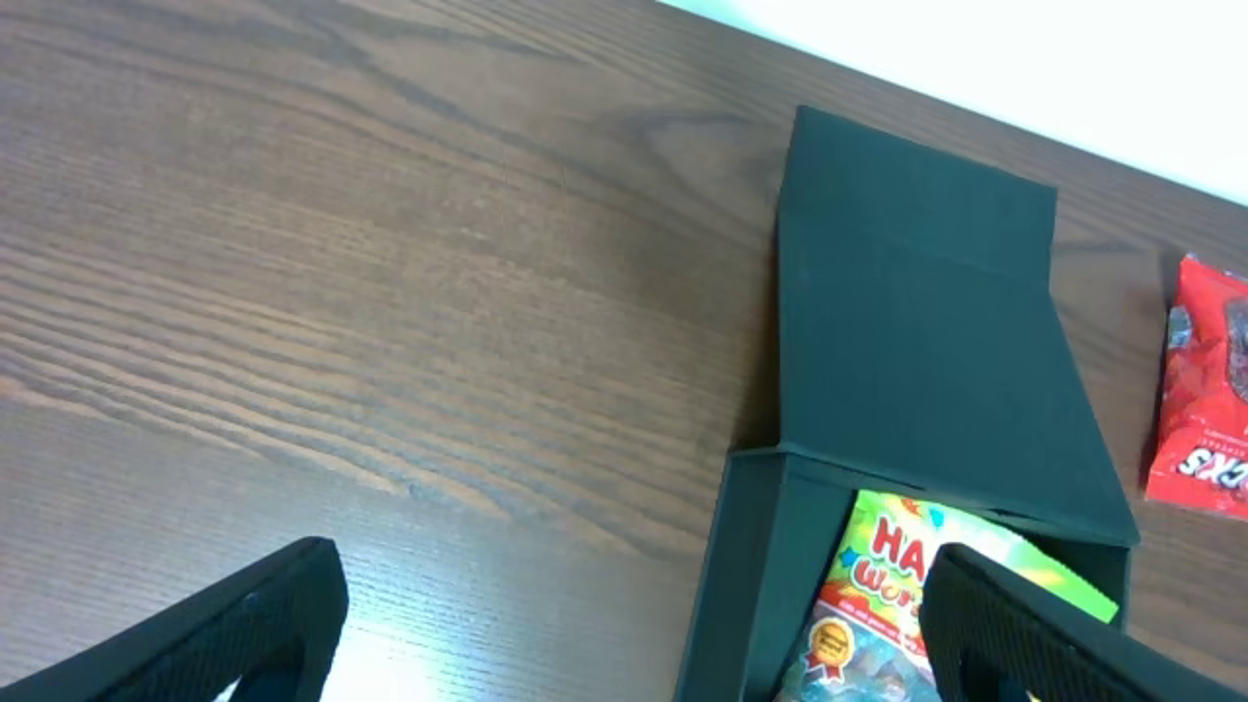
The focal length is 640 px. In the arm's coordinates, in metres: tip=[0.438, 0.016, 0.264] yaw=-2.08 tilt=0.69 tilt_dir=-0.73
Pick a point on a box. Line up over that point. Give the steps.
Box: at (938, 410)
Spot straight below the gripper: (539, 509)
Offset right in the picture ≈ 0.213 m
Offset up in the picture ≈ 0.056 m
Picture right, in the arm's axes = (cos(yaw), sin(yaw)) = (cos(-2.08), sin(-2.08)) = (-0.487, -0.873)
Picture up, in the arm's axes = (-sin(yaw), cos(yaw)) = (0.873, -0.487)
Move = offset right × picture right + offset up × picture up = 0.213 × (-0.487, -0.873) + 0.056 × (0.873, -0.487) = (-0.055, -0.213) m
Goal = tip + move = (0.438, 0.016) + (-0.055, -0.213) = (0.383, -0.197) m
Length of the move = √((-0.055)² + (-0.213)²) = 0.220 m
Lined up before moving (within 0.02 m)? 0.220 ≥ 0.02, so no
